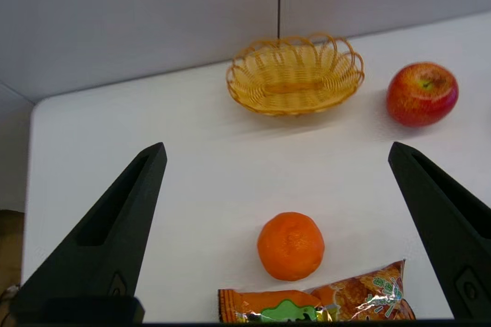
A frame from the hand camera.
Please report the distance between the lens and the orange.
The camera is 0.309 m from the orange.
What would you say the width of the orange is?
0.071 m wide.
